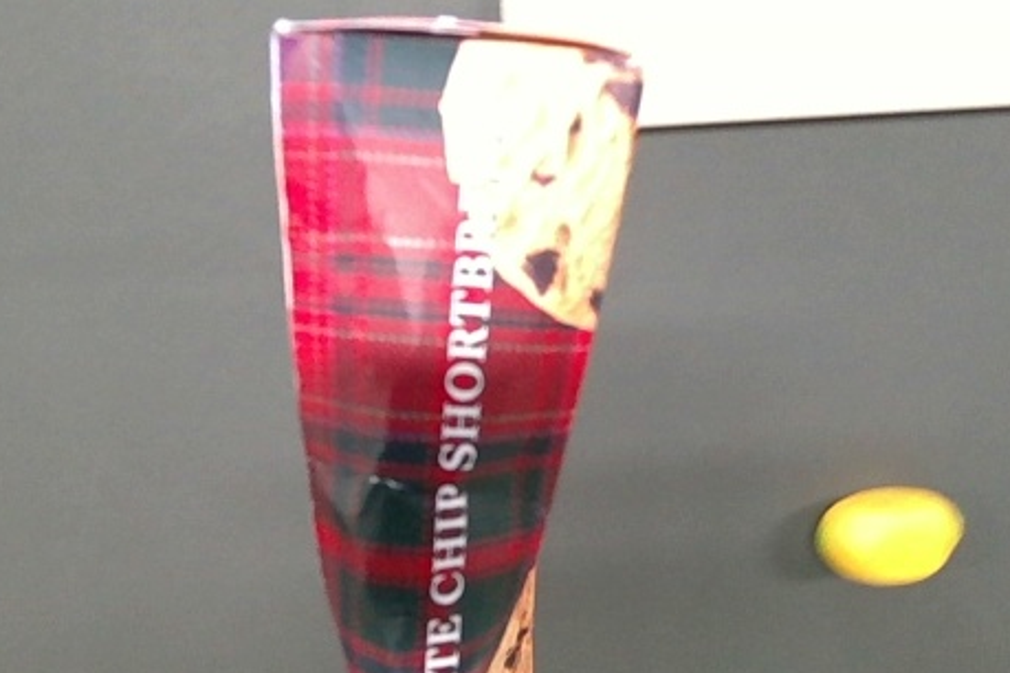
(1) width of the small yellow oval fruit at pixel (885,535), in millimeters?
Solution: Looks like 59 mm.
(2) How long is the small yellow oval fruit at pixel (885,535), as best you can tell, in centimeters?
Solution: 8.3 cm.
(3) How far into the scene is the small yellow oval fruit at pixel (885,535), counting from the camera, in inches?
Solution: I'd estimate 19.9 in.
